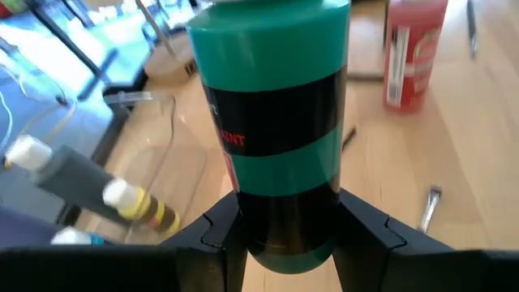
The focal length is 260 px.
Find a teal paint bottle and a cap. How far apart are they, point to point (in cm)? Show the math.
Teal paint bottle: at (271, 44), depth ≈ 5.0 cm
Cap: at (29, 153), depth ≈ 24.8 cm
Difference in the image plane ≈ 22.5 cm
Depth difference = 24.8 − 5.0 = 19.8 cm
Distance = √(difference in the image plane² + depth difference²) = √(22.5² + 19.8²) = 30.0 cm
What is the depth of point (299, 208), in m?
0.073
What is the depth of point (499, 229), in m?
0.235
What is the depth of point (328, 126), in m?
0.064
